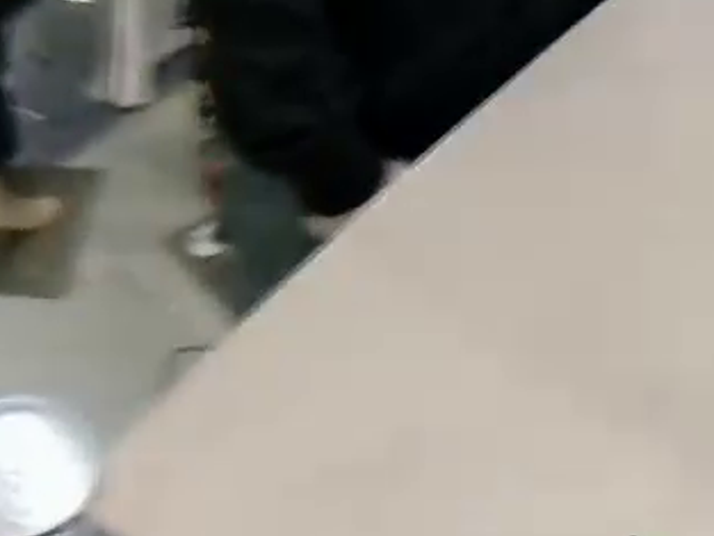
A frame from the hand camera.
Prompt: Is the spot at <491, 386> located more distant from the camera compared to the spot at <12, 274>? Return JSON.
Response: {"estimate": false}

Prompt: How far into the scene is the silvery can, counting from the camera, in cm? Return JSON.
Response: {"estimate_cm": 24.2}

